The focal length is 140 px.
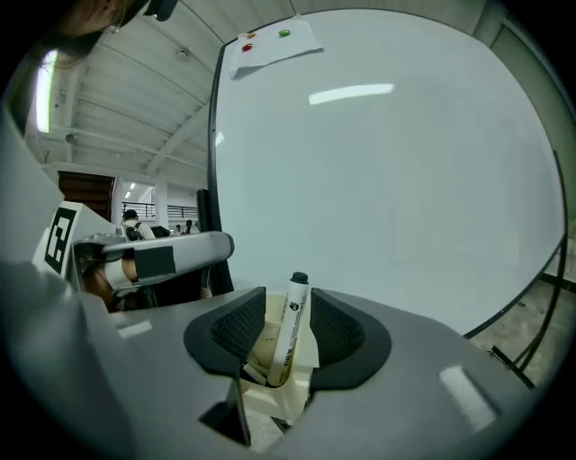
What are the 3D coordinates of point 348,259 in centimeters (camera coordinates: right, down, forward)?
(7.0, 3.8, 14.9)

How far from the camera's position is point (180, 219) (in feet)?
15.88

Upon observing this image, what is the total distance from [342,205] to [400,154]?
0.09 m

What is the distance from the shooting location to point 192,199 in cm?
552.0

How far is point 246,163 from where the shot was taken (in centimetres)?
17.4

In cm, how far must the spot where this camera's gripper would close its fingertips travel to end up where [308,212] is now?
9.1

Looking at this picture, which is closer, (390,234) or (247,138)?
(390,234)

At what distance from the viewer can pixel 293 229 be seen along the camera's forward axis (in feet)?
0.54

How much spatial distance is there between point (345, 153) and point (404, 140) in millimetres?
78

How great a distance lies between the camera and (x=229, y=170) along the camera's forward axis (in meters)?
0.18

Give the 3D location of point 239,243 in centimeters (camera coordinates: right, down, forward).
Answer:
(-7.0, 2.4, 18.6)

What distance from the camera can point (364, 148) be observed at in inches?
5.15

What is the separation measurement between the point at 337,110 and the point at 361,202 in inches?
4.82

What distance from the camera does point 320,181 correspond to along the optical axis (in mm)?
149

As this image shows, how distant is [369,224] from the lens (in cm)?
13.8

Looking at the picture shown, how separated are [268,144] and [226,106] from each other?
0.14 metres

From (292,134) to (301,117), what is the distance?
2.8 cm

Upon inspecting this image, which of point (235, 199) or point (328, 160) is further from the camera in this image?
point (235, 199)

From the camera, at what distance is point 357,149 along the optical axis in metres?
0.13

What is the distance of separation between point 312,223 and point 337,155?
0.275ft

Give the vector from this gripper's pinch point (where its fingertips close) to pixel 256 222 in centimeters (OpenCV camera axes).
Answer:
(-3.6, -5.9, 6.9)

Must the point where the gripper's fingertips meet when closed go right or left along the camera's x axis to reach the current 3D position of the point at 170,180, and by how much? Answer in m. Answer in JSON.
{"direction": "left", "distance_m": 2.161}

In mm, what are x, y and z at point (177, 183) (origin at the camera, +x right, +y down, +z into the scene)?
(-2111, -820, 2096)
